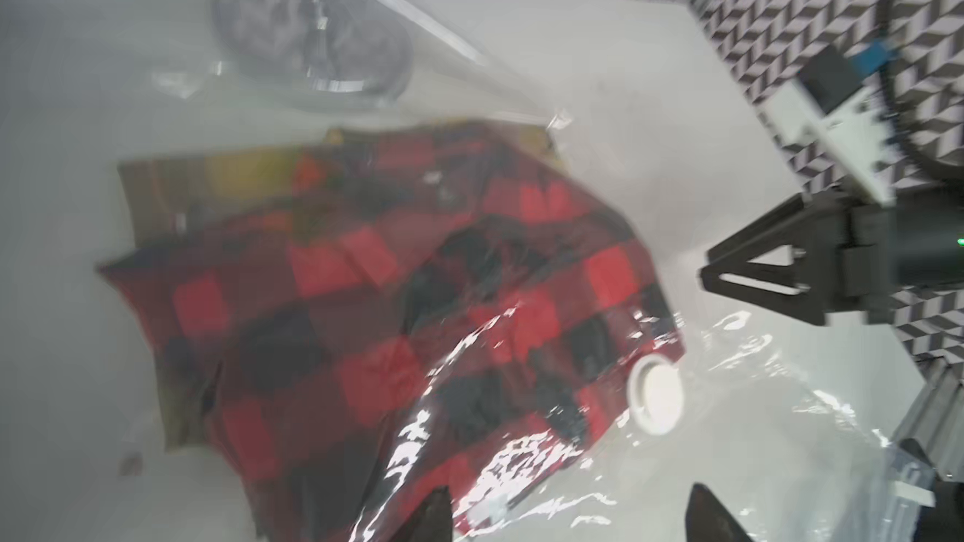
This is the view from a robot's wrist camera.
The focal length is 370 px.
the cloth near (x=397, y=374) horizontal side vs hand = Left
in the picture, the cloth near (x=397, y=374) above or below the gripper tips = Above
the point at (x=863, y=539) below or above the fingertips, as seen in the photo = Below
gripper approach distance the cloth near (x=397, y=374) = 4 in
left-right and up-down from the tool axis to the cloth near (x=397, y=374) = 3 in to the left / 2 in down
